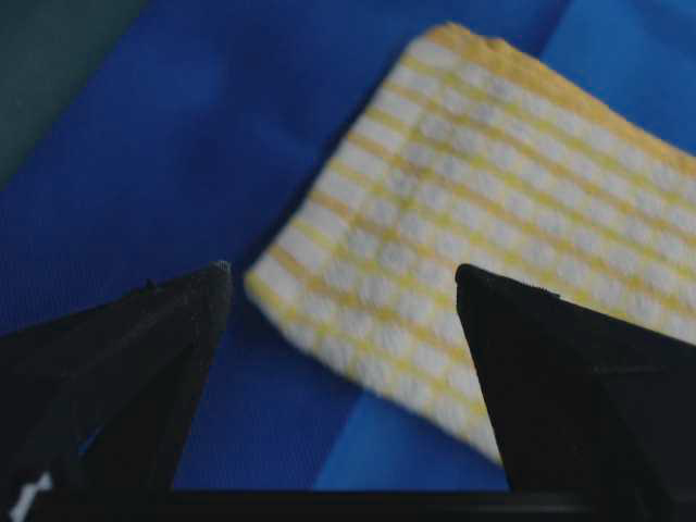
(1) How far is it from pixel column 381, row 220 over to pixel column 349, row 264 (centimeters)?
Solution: That's roughly 2.0 cm.
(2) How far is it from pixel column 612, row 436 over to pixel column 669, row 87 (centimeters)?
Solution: That's roughly 22.3 cm.
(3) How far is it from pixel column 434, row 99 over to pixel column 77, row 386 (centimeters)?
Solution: That's roughly 19.6 cm.
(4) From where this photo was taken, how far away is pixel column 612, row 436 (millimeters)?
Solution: The depth is 88 mm.
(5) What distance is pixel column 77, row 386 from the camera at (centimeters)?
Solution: The camera is 9.2 cm from pixel column 77, row 386.
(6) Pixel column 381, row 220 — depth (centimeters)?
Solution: Roughly 24.0 cm from the viewpoint.
